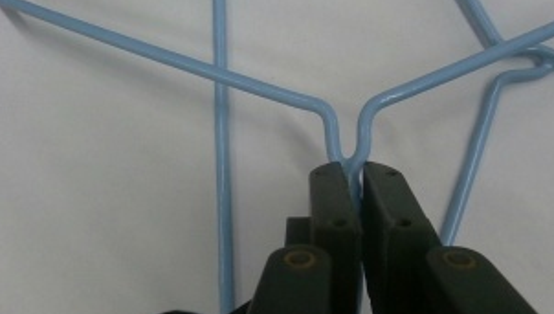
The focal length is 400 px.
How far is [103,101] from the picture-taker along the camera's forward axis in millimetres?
160

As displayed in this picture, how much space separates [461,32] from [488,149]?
0.045 m

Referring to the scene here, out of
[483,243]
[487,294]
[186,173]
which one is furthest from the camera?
[186,173]

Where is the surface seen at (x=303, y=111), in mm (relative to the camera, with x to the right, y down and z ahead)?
(10, -17, 148)

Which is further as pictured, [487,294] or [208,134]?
[208,134]

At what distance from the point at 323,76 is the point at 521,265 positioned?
0.317 feet

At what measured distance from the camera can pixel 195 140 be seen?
0.500 ft

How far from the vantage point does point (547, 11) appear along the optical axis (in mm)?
139

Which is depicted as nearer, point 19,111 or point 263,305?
point 263,305

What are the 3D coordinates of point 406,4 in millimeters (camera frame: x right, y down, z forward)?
(49, -57, 148)

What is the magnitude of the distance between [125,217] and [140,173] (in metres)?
0.017

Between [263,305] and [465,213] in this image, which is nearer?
[263,305]

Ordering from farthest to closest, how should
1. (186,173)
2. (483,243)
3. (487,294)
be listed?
(186,173), (483,243), (487,294)

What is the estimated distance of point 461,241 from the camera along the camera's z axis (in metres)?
0.132

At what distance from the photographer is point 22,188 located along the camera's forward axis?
15.9 cm

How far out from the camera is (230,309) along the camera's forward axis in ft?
0.458

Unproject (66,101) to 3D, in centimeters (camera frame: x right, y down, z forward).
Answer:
(-8.0, -2.1, 16.2)

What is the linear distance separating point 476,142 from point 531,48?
0.040 meters

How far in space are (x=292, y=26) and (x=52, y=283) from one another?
0.130 meters

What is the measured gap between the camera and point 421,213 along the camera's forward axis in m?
0.075

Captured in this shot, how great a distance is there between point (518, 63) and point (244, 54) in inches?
3.95

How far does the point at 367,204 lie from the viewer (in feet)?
0.286

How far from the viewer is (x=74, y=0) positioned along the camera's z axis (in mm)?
168
